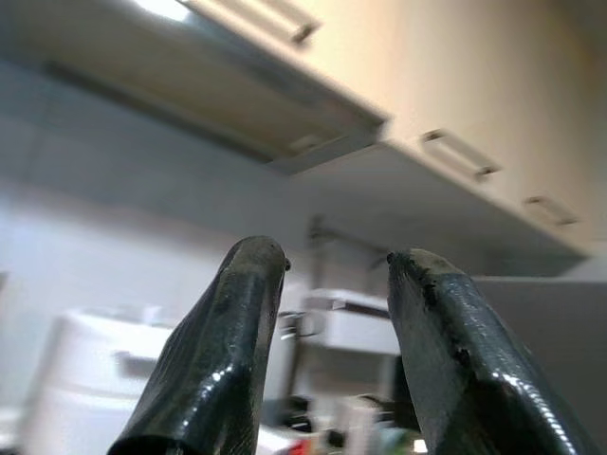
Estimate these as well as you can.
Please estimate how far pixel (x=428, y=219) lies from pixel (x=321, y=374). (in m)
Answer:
0.459 m.
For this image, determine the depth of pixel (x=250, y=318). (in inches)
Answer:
2.5 in.
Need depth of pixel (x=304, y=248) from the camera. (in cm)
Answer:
86.5 cm.
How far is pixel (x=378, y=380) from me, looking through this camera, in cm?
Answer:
92.8 cm.
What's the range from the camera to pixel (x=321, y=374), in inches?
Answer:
33.4 in.
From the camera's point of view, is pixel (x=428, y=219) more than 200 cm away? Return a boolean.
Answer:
False
